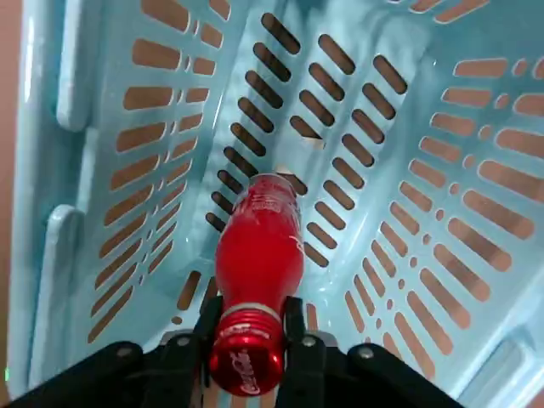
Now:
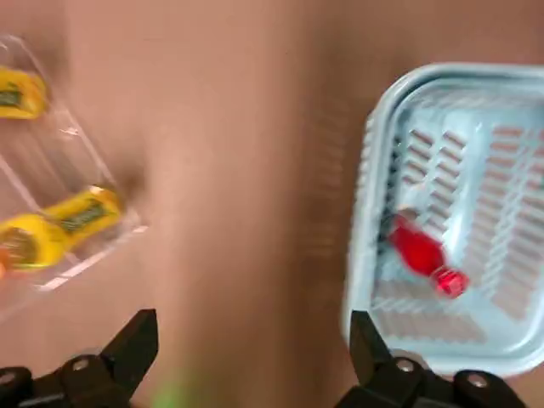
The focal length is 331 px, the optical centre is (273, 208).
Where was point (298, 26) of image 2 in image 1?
out of view
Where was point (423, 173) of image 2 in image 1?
[327, 121]
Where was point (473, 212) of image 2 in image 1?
[390, 204]
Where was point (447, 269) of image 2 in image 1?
[258, 305]
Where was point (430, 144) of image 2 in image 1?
[348, 71]
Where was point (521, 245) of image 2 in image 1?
[441, 281]
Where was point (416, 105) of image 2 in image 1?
out of view
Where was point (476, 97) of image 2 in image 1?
out of view
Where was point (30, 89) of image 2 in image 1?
out of view
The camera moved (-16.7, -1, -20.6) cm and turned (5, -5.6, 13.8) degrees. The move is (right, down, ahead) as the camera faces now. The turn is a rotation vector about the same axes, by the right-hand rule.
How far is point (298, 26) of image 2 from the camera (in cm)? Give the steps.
Match in image 1: out of view, so can't triangulate
Estimated depth ≈ 43.9 cm
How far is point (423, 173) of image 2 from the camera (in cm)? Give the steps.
Match in image 1: (327, 121)
Lens distortion: small
With the camera's turn undone = (327, 121) rotated by (-5, 5.6, -13.8) degrees = (340, 136)
Parallax in x = 340 − 423 = -83 px
Pixels from centre = 340 − 273 = 67 px
Depth = (focal length × move right − pixels from centre × move ahead) ÷ parallax = (331 × (-16.7) − 67 × (-20.6)) ÷ (-83) = (-5527.7 − (-1380.2)) ÷ (-83) = -4147.5 ÷ (-83) = 50.0 cm
